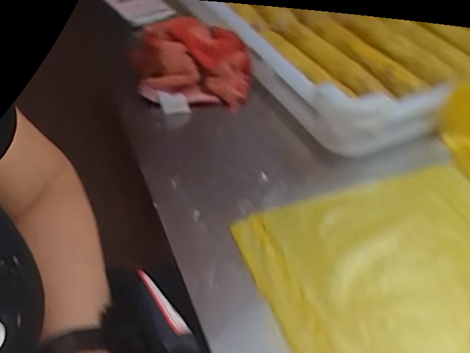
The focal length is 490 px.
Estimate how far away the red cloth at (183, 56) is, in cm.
57.9
